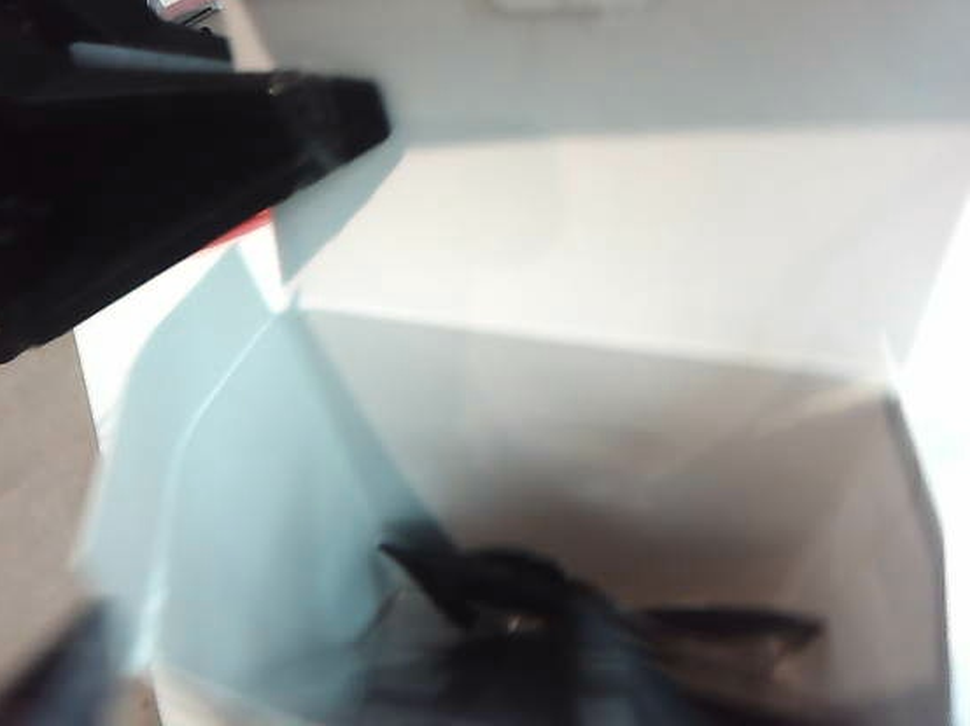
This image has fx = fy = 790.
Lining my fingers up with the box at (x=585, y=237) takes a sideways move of 3.8 cm right.
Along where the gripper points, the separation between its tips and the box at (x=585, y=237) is 6.8 cm.
